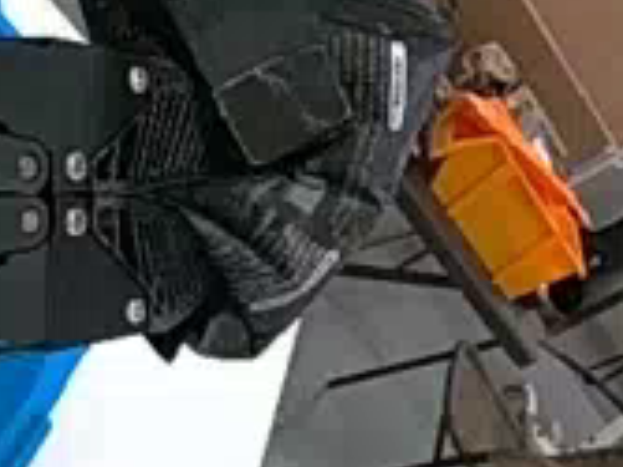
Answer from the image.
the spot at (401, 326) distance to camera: 2.99 m
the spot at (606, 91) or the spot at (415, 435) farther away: the spot at (606, 91)
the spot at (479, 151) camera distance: 1.32 m
